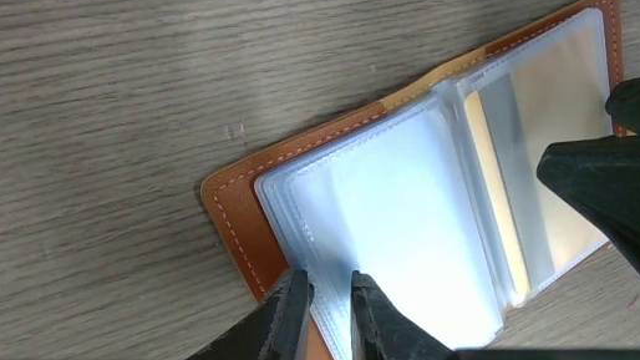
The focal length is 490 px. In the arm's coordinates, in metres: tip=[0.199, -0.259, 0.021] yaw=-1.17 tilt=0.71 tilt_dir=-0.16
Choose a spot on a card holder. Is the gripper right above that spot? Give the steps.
Card holder: at (375, 189)
Spot straight below the gripper: (324, 282)
Gap right in the picture ~ 0.016 m
Gap up in the picture ~ 0.028 m
Picture right, in the arm's axes = (cos(yaw), sin(yaw)) = (cos(-1.17), sin(-1.17)) = (0.390, -0.921)
Picture up, in the arm's axes = (-sin(yaw), cos(yaw)) = (0.921, 0.390)
Move = gap right * picture right + gap up * picture up = 0.016 * (0.390, -0.921) + 0.028 * (0.921, 0.390) = (0.032, -0.004) m
Target = tip + move = (0.199, -0.259) + (0.032, -0.004) = (0.231, -0.263) m
Distance to move = sqrt(0.032**2 + (-0.004)**2) = 0.032 m
Lined up (within 0.02 m)? 0.032 >= 0.02, so no
